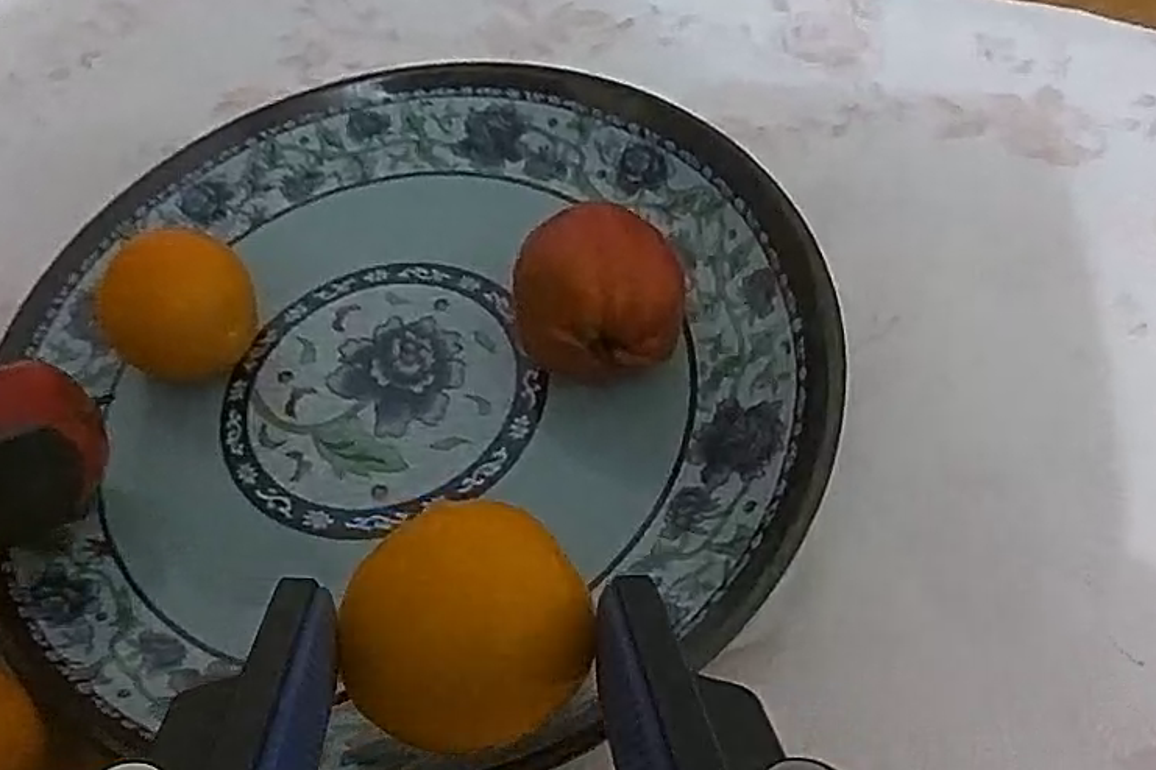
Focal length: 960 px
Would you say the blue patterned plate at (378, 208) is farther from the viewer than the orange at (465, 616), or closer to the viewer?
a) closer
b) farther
b

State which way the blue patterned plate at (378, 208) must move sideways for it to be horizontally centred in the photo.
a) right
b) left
a

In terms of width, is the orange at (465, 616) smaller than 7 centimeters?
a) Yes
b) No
a

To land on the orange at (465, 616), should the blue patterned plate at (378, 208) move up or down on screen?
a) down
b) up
a

